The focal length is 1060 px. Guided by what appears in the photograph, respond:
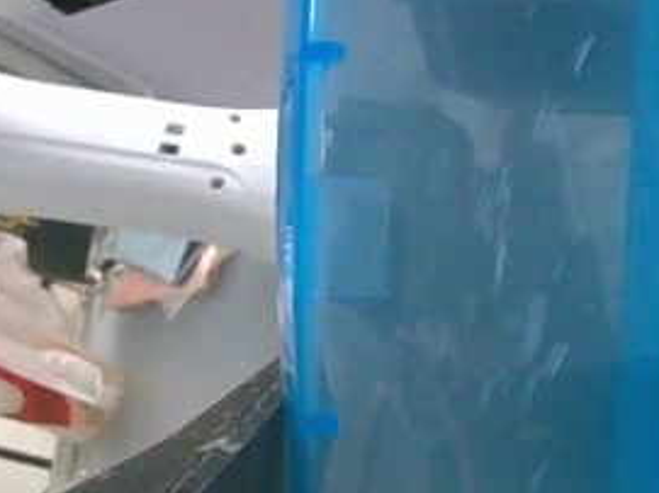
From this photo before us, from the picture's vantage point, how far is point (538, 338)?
0.123m

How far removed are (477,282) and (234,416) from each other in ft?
0.101

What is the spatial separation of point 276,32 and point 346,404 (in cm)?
69.7

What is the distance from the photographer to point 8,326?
85.3 centimetres

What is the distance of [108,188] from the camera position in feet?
1.592

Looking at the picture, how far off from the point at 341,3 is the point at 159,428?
0.749 m

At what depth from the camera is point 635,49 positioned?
0.124 m

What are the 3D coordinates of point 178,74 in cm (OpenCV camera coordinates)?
(-10.7, -12.8, 81.5)

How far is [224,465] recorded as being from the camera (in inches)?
4.14

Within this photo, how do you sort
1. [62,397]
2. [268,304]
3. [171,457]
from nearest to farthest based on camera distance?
[171,457], [268,304], [62,397]

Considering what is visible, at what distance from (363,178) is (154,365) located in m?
0.789

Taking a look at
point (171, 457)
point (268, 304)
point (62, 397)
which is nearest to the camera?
point (171, 457)

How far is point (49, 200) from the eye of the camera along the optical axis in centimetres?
49.6

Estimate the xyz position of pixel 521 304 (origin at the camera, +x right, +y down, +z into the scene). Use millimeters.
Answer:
(23, 7, 122)

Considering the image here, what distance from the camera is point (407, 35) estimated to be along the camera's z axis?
120mm

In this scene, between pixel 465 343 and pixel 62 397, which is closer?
pixel 465 343

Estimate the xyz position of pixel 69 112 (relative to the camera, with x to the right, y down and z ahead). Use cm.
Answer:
(-11.0, -5.8, 48.7)

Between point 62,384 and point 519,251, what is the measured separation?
0.793 metres

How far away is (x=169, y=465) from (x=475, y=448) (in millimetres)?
36

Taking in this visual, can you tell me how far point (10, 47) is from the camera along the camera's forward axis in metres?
0.784

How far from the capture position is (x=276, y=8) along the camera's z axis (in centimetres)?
77.9

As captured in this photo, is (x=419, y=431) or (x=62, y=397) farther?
(x=62, y=397)

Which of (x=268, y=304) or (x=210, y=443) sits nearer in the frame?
(x=210, y=443)
